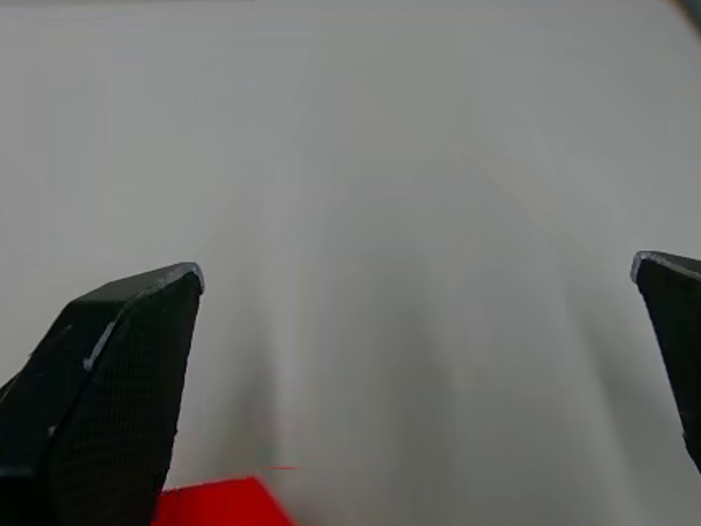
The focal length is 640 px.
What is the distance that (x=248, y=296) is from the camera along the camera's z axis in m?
0.157

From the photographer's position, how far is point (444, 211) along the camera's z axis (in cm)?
18.0

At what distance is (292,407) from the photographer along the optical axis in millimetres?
139

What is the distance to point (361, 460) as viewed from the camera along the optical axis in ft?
0.435

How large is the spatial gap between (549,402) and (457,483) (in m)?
0.030

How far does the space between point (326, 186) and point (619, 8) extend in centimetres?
16.9

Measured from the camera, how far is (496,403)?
14.3 cm

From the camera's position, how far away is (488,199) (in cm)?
18.3

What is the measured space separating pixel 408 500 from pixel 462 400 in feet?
0.085

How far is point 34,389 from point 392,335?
0.325ft

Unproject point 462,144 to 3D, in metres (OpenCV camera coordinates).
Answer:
(0.035, -0.037, 0.198)

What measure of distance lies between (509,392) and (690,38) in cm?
19.0

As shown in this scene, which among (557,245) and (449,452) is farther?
(557,245)

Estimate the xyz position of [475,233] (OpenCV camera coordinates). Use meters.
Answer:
(0.034, -0.008, 0.175)

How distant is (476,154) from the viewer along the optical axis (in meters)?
0.195

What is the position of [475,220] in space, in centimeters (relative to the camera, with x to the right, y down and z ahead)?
(3.5, -1.2, 17.8)

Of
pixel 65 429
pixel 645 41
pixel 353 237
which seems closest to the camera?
pixel 65 429

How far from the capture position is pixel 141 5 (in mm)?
242

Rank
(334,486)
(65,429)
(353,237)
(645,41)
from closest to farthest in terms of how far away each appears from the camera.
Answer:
1. (65,429)
2. (334,486)
3. (353,237)
4. (645,41)

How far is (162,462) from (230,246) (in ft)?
0.284

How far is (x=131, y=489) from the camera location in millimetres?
74

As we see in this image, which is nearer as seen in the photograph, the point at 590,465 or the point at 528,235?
the point at 590,465

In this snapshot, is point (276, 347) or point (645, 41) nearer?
point (276, 347)
